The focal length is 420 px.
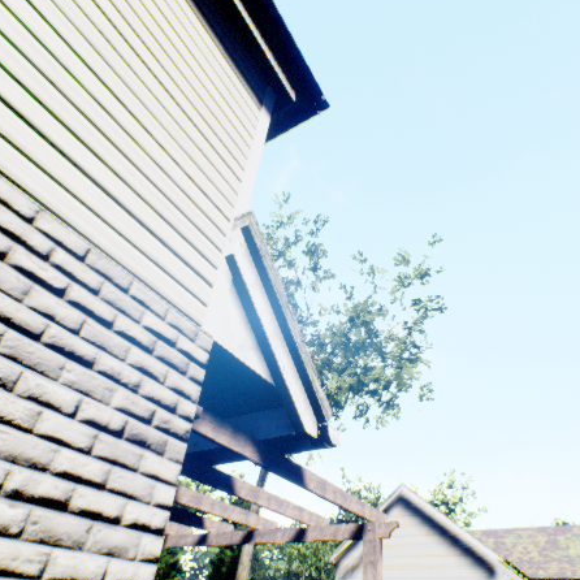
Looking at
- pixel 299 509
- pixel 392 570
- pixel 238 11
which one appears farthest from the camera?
pixel 392 570

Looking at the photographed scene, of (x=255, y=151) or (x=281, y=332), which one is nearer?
(x=281, y=332)

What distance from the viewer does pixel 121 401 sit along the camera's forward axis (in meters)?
2.01

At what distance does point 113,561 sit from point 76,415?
25.2 inches

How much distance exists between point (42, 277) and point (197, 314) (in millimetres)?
917

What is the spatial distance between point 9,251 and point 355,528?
14.1ft

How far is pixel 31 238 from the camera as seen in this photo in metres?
1.94

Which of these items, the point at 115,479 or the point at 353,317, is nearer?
the point at 115,479

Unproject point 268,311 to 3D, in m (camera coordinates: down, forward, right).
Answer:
(0.18, 3.17, -0.15)

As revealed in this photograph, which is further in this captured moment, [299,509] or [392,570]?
[392,570]

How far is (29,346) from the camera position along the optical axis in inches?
69.4

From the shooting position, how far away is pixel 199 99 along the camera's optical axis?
11.5 ft

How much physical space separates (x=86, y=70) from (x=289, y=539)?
4916mm

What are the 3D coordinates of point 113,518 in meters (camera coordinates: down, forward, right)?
(1.00, 1.77, -0.77)

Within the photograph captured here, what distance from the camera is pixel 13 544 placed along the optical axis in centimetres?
146

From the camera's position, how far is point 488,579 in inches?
801

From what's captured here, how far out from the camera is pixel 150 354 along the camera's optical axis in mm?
2248

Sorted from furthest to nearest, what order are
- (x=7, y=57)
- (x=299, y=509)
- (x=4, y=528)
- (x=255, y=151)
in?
(x=299, y=509)
(x=255, y=151)
(x=7, y=57)
(x=4, y=528)

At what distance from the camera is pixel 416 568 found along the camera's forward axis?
74.1 ft

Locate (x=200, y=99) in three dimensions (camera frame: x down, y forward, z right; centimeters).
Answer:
(-146, 353, -68)

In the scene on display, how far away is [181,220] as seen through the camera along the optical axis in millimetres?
2833

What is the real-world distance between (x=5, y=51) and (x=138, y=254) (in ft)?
3.43

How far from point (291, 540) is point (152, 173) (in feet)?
14.2
